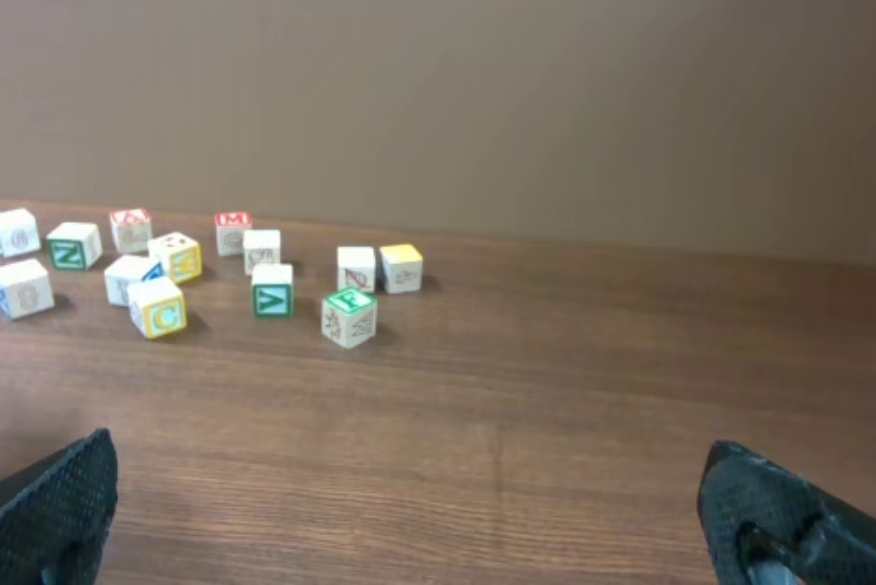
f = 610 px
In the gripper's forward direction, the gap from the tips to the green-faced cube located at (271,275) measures 346 millimetres.
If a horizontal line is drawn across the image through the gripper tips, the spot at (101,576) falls below it.
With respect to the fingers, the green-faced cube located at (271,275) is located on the left.
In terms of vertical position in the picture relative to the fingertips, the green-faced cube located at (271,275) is further up.
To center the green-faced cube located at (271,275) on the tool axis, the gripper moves 108 millimetres left and 144 millimetres down.
